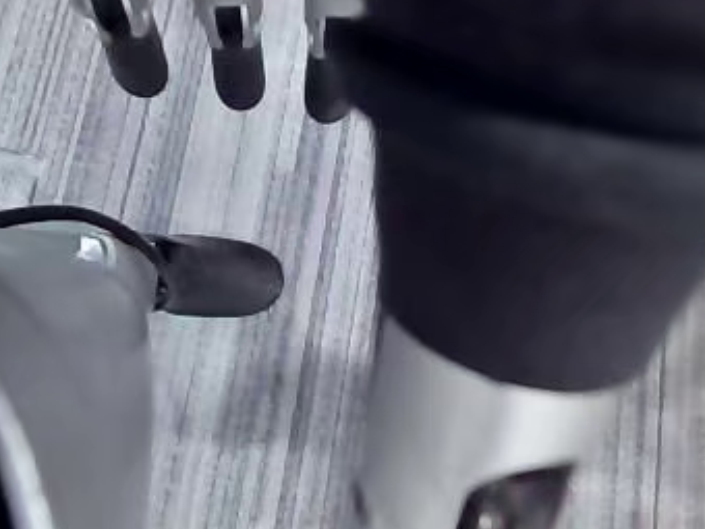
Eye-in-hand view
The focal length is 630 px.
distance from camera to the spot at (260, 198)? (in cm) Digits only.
56.1
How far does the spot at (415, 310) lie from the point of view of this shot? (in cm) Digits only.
8.7
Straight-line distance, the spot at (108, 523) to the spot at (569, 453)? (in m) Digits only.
0.107
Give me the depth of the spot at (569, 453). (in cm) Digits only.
9.6
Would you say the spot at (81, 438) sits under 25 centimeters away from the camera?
yes
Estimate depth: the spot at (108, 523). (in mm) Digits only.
148
